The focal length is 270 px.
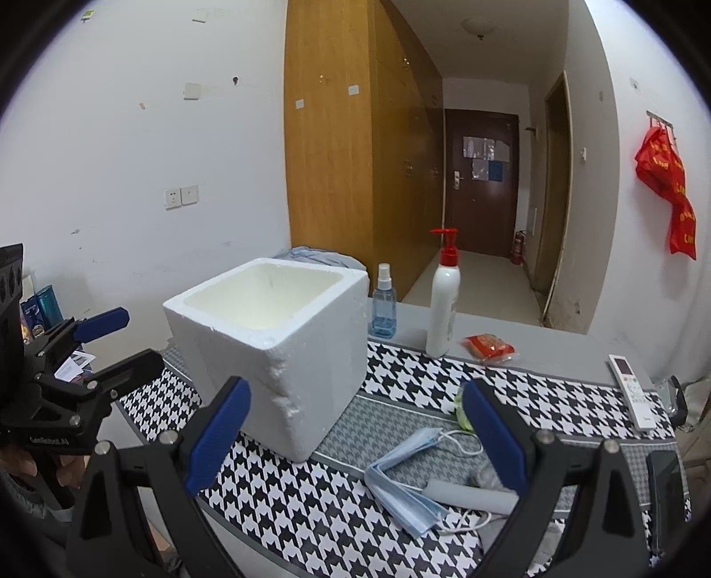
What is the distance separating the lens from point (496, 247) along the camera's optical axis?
133.51 inches

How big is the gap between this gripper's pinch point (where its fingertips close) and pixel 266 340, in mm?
92

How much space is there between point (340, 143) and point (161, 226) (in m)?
1.017

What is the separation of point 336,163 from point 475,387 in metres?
1.534

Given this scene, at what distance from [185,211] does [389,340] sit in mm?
1103

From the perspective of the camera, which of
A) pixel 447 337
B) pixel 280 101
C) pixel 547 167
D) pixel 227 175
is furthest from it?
pixel 547 167

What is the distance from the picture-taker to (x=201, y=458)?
0.063m

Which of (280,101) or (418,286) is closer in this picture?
(280,101)

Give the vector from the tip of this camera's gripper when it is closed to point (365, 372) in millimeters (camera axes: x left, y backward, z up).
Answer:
(-12, -244, -61)

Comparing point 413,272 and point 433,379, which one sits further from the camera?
point 413,272

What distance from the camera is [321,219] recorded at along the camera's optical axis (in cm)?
159.0

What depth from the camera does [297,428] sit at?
22.9 cm

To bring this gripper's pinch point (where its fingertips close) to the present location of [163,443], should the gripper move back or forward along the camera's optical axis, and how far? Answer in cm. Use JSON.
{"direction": "back", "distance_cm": 6.9}

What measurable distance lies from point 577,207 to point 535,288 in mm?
1299

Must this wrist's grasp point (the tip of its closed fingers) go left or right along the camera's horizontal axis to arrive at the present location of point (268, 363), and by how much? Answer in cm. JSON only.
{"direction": "left", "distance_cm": 6.5}

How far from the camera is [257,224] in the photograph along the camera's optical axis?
4.744 feet

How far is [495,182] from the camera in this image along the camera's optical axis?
3.030 metres

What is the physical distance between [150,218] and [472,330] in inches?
47.69

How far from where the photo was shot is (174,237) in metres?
0.995

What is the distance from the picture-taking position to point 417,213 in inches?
90.94

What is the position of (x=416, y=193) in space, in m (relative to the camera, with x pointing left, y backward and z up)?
(-0.523, -2.172, 0.943)

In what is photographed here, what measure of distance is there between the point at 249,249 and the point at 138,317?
0.735 meters

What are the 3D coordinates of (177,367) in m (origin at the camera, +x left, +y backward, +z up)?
(0.315, -0.398, -0.115)

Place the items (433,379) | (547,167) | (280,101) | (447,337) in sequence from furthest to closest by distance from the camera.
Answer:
(547,167) > (280,101) > (447,337) > (433,379)

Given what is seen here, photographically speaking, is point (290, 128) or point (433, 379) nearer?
point (433, 379)

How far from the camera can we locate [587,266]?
110.0cm

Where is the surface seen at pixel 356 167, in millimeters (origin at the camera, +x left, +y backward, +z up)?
(-2, -1351, 735)
